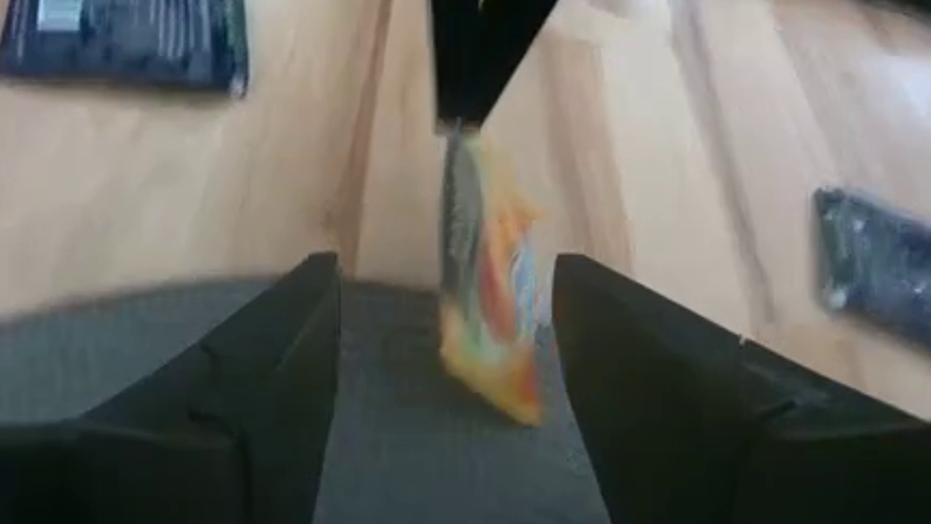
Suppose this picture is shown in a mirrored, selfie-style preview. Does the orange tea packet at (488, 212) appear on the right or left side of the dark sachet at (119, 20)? left
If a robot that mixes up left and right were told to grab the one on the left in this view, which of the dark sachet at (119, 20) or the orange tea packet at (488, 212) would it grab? the orange tea packet
